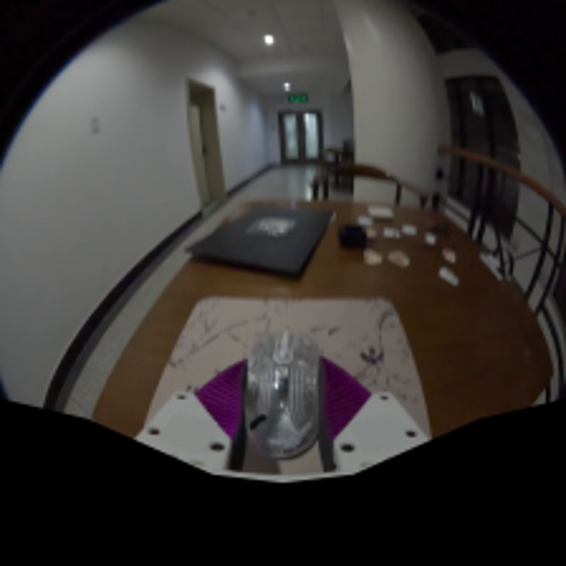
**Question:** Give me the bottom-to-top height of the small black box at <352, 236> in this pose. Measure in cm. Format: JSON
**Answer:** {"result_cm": 3.0}

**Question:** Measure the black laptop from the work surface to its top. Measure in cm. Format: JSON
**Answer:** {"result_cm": 1.5}

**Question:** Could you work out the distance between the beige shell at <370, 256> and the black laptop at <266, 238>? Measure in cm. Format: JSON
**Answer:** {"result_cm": 19.6}

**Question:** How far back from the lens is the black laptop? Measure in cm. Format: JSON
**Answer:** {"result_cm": 41.9}

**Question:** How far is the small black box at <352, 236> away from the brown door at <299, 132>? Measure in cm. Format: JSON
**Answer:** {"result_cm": 675.6}

